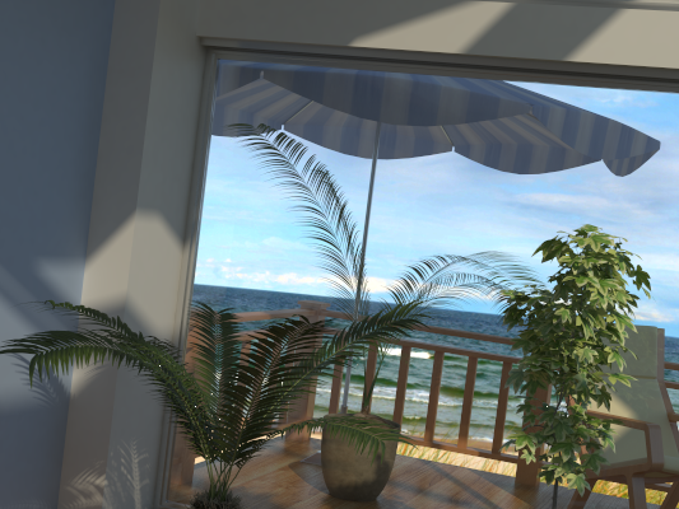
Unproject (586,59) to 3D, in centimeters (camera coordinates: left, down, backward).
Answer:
(-90, -71, -407)

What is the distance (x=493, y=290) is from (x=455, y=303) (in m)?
0.16

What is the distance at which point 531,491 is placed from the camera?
167 inches

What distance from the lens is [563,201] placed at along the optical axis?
166 inches

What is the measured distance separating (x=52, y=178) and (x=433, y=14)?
5.09 ft

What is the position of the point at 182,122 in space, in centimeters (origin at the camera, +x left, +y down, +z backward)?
(64, -54, -464)

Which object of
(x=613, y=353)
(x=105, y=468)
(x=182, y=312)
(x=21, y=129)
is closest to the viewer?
(x=613, y=353)

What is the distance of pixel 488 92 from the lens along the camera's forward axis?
14.2 feet

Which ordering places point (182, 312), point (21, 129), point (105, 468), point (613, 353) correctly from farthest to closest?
point (182, 312) > point (105, 468) > point (21, 129) > point (613, 353)

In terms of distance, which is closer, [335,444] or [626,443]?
[626,443]

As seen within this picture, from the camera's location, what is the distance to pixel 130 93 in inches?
174

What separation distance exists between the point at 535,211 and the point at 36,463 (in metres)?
2.13

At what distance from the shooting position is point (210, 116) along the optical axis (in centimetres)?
475

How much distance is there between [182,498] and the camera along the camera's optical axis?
15.7 feet

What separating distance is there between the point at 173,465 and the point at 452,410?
125cm

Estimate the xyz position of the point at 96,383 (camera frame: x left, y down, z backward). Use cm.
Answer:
(95, 51, -445)

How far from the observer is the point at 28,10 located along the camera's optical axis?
3965 mm

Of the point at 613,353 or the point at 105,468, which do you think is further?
the point at 105,468

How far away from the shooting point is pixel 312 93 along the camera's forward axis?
459 cm

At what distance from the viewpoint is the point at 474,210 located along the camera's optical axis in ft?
14.2

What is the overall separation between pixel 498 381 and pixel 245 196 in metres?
1.30

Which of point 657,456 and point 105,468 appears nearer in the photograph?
point 657,456

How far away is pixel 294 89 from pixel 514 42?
3.11ft
